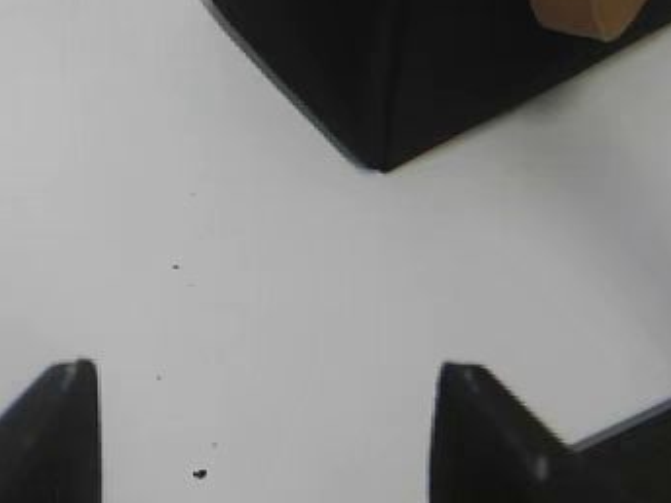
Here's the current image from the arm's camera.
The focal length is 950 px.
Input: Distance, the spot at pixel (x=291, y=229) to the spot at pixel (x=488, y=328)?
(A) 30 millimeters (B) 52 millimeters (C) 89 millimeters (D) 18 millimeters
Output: (C) 89 millimeters
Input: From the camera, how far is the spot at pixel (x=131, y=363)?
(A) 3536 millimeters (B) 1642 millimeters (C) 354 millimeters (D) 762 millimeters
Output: (C) 354 millimeters
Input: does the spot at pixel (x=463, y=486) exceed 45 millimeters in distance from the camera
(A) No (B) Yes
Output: (B) Yes
